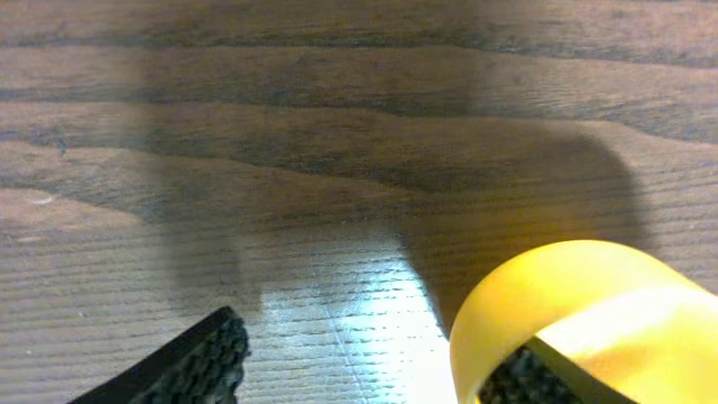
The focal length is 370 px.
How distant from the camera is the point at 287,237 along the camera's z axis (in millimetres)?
102

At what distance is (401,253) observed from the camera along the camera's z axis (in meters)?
0.104

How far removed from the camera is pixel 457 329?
0.100m

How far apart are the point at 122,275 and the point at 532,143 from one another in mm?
120

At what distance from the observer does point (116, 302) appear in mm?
106

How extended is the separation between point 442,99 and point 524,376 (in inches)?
2.59

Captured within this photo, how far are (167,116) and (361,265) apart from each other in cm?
6.5

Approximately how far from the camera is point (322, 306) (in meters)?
0.108

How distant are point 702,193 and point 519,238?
5.3 centimetres

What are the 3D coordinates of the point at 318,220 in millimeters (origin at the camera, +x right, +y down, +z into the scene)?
(-12, 5, 101)

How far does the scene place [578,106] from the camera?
9.5cm

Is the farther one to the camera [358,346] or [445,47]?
[358,346]

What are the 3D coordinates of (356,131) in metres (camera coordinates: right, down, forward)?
(-0.002, -0.018, 0.095)

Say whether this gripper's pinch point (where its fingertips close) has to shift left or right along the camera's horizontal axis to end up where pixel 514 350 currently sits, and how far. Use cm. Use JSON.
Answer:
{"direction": "right", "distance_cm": 3.3}

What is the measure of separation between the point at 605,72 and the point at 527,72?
0.020 meters

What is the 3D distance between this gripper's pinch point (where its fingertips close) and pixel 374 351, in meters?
0.023

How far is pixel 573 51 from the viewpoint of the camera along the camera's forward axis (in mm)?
91

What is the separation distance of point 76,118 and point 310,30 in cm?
6.3

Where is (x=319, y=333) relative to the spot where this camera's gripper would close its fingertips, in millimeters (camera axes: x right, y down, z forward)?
(-12, 6, 16)

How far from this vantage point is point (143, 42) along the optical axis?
0.087 metres

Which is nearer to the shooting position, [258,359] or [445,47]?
[445,47]

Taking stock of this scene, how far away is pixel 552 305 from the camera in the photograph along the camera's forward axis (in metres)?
0.075

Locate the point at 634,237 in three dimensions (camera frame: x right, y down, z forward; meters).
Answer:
(0.080, 0.010, 0.106)

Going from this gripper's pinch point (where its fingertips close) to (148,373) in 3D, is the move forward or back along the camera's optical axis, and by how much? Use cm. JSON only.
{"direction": "back", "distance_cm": 3.5}
